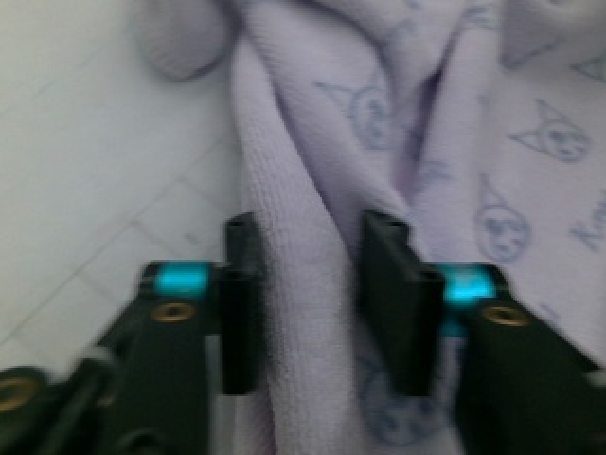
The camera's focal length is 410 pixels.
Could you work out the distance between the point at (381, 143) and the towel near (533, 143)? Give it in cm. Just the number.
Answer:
6.0
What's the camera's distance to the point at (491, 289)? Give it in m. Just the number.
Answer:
0.078
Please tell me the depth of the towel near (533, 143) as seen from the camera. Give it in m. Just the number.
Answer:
0.138
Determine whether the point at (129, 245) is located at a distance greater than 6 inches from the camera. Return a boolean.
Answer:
False
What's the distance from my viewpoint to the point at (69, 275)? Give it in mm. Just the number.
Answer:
102
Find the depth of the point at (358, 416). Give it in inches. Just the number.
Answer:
3.2
